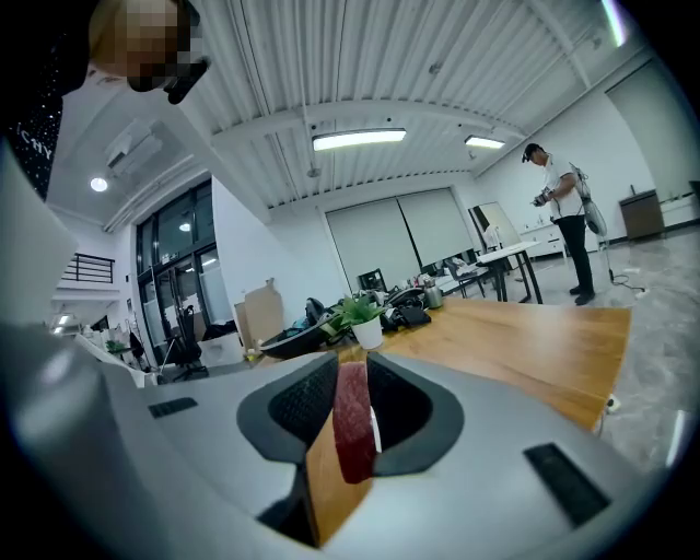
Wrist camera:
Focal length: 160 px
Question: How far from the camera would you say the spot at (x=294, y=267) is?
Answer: About 320.7 cm from the camera.

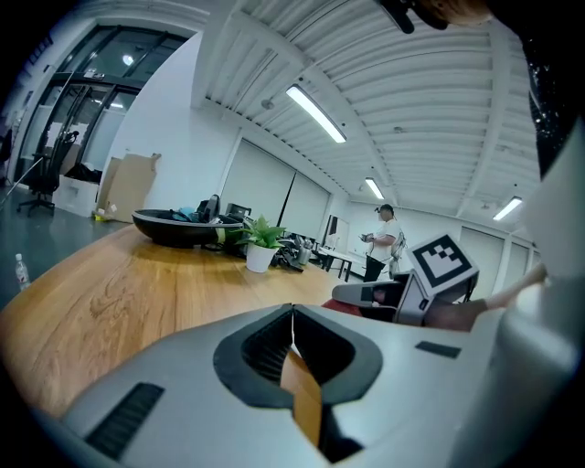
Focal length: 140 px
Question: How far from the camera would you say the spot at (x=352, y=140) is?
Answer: About 223.1 cm from the camera.

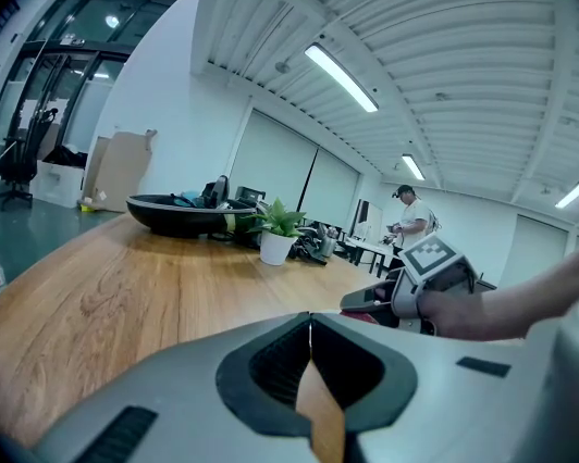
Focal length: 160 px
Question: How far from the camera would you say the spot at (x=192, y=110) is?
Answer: About 220.4 cm from the camera.

